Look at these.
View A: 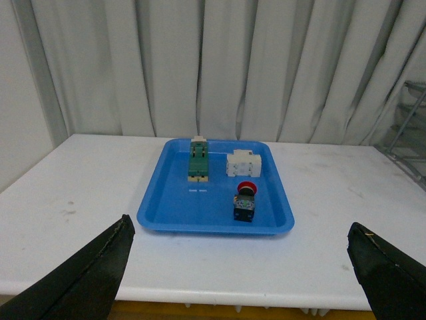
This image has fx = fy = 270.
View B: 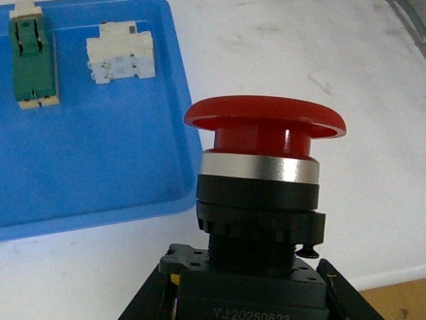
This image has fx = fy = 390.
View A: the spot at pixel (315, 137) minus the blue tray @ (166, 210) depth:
24.9cm
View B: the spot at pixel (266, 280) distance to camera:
7.6cm
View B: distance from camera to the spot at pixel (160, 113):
44.2cm
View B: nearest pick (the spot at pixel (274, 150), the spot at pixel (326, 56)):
The spot at pixel (274, 150)
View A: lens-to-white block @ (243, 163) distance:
58.7cm
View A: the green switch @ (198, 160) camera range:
59.6cm
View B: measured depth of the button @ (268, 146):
8.3cm
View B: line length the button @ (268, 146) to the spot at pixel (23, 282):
33.1cm
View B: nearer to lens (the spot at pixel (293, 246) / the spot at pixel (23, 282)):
The spot at pixel (293, 246)
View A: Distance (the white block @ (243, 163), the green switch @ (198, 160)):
9.9cm
